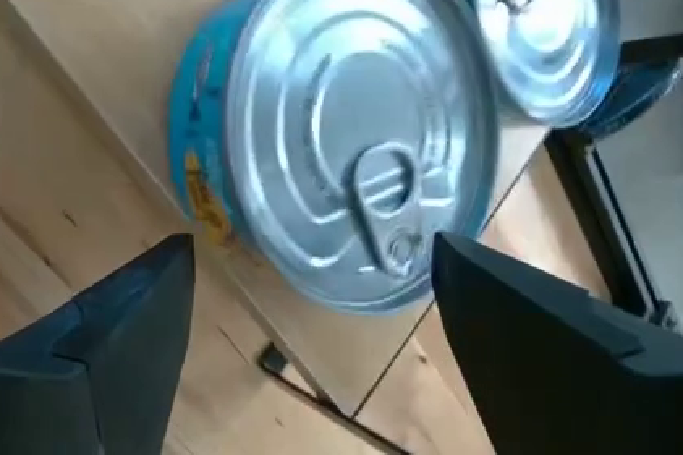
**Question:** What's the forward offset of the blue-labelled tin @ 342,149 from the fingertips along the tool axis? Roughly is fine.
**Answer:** 2 centimeters

